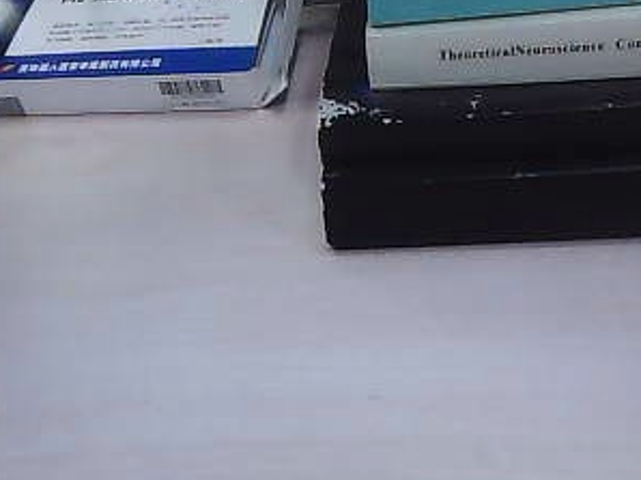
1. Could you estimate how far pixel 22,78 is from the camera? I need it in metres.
Pixel 22,78 sits about 0.50 m away.
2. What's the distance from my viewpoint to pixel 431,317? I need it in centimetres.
It's 33 cm away.
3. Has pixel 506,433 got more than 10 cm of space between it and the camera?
yes
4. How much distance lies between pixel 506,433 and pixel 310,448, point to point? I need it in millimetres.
58 mm or so.
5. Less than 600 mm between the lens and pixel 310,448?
yes
